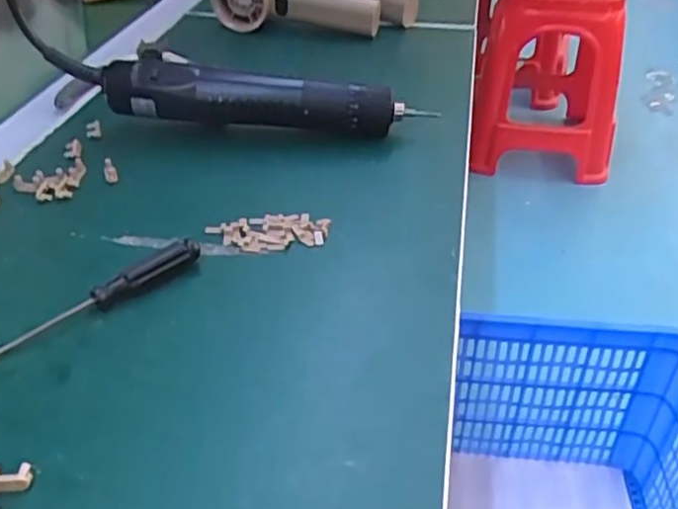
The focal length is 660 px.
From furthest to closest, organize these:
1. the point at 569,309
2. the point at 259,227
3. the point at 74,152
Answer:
the point at 569,309, the point at 74,152, the point at 259,227

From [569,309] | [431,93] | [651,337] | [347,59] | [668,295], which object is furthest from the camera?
[569,309]

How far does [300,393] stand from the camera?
0.963 ft

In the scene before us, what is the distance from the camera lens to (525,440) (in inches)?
41.31

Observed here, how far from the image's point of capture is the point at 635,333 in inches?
35.66

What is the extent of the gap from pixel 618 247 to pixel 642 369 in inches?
27.97

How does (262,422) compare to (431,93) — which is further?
(431,93)

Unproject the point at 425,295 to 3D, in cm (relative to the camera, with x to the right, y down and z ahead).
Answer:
(4.5, 2.1, 34.8)

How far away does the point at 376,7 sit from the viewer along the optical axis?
61.7cm

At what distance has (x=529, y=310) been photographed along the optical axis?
1.673 meters

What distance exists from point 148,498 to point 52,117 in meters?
0.341

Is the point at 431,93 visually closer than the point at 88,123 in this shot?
No

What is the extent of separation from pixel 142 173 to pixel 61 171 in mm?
50

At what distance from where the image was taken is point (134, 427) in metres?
0.276

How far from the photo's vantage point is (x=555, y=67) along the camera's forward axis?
2.010 metres

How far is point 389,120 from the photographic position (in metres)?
0.464

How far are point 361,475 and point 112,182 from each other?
0.257 meters

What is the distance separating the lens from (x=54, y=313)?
322 millimetres

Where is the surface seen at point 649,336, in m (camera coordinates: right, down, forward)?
(0.422, 0.112, 0.909)

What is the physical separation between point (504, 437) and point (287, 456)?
0.860 m

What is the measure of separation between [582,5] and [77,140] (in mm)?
1633

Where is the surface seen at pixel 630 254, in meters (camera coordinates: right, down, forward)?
(0.674, 0.000, 1.549)

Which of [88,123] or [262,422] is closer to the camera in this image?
[262,422]
